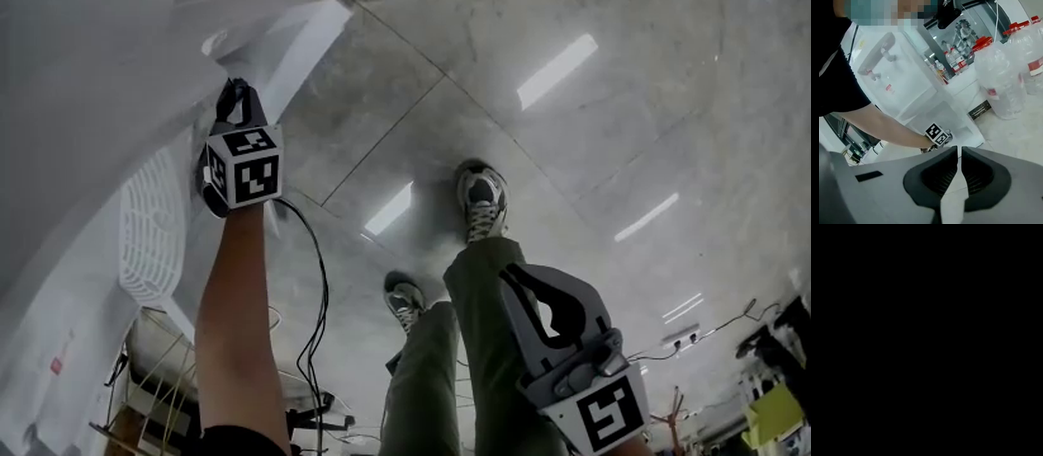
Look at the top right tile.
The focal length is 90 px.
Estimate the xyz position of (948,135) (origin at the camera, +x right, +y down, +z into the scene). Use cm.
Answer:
(6.6, 9.9, 34.7)

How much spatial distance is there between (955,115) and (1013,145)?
349mm

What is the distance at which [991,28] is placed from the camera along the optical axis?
0.676m

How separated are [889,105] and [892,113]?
0.145 feet

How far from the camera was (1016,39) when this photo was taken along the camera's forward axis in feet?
0.771

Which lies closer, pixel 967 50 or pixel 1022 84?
pixel 1022 84

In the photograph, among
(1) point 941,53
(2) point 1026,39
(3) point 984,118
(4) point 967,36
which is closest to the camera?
(2) point 1026,39

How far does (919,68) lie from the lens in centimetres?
33.1

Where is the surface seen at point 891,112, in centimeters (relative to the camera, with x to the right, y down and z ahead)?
(-20.0, 0.8, 44.2)

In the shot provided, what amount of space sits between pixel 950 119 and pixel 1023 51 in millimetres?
613

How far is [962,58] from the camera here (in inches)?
24.04

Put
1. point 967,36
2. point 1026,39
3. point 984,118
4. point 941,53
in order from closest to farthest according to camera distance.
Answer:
point 1026,39
point 984,118
point 941,53
point 967,36

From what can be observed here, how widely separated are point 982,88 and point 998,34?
42.67 inches

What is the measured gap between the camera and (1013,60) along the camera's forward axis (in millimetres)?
243

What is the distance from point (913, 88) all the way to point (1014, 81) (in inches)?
19.40

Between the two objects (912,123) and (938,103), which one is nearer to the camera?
(938,103)

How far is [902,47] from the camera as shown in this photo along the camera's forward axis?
0.285 metres

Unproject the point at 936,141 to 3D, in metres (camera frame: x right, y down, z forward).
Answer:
(0.017, 0.116, 0.338)

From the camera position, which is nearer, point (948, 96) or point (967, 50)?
point (948, 96)

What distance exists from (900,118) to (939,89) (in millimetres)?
241

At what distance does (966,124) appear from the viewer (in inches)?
17.98

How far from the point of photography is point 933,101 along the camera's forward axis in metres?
0.374

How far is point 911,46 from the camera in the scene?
283 millimetres
